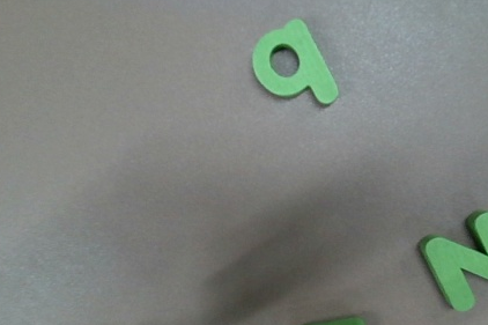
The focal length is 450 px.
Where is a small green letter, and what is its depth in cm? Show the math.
Location: (313, 75)
Opposite edges: (265, 86), (321, 56)
Size in pixels = sqrt((321 - 265)**2 + (86 - 56)**2) = 64 px
Actual size ~ 2.3 cm
Distance = focal length * actual size / size in pixels = 450 * 2.3 / 64 = 16.2 cm
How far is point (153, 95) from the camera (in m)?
0.17
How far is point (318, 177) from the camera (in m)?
0.17
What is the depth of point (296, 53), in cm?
16.3
